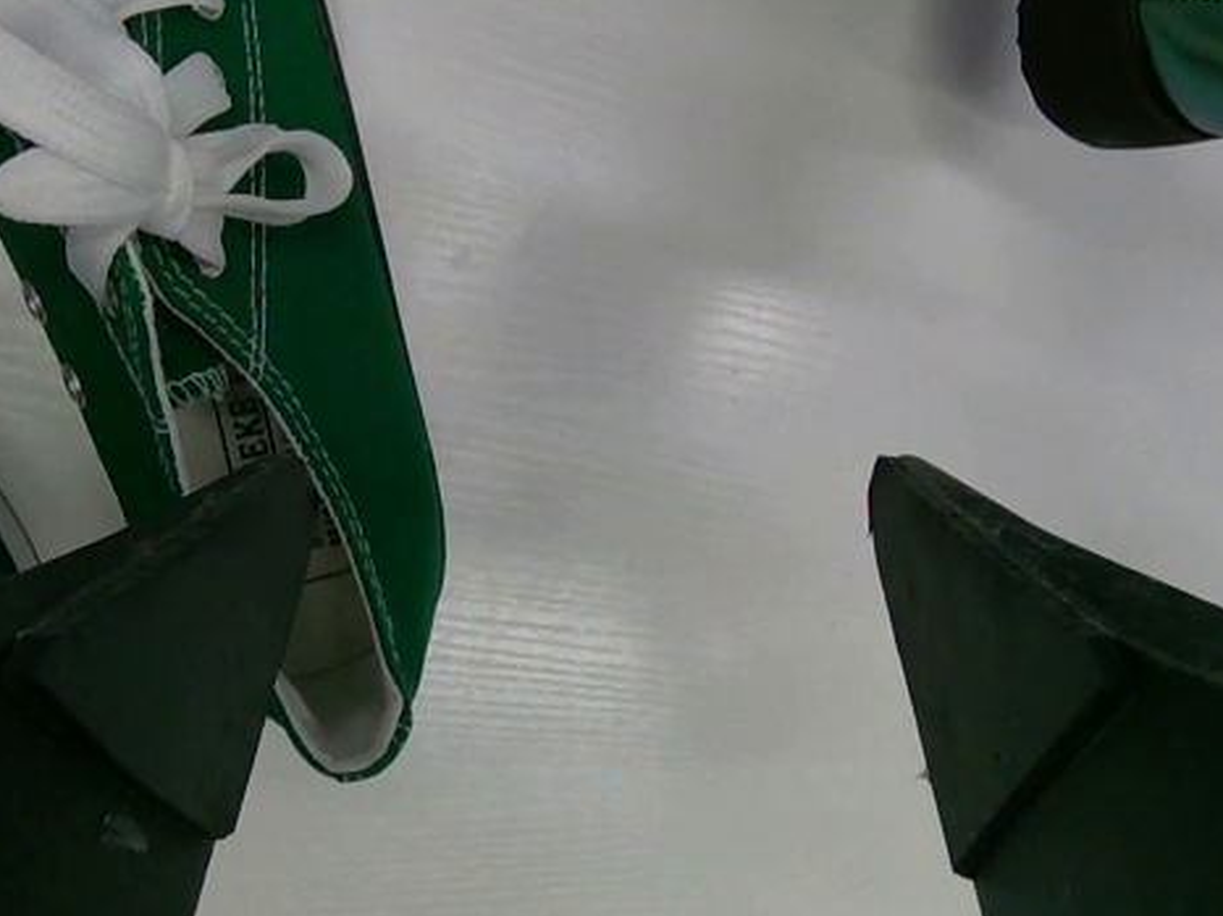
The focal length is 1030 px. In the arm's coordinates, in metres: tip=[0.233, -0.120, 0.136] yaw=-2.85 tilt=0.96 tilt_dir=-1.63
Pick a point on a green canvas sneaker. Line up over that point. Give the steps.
Green canvas sneaker: at (72, 114)
Where the gripper would land: (418, 431)
Offset right in the picture ≈ -0.068 m
Offset up in the picture ≈ 0.052 m
Picture right, in the arm's axes = (cos(yaw), sin(yaw)) = (cos(-2.85), sin(-2.85)) = (-0.958, -0.287)
Picture up, in the arm's axes = (-sin(yaw), cos(yaw)) = (0.287, -0.958)
Move = offset right · picture right + offset up · picture up = -0.068 · (-0.958, -0.287) + 0.052 · (0.287, -0.958) = (0.080, -0.030) m
Target = tip + move = (0.233, -0.120) + (0.080, -0.030) = (0.313, -0.150) m
Distance to move = √(0.080² + (-0.030)²) = 0.085 m
Lined up to begin with (within 0.02 m)? 0.085 ≥ 0.02, so no
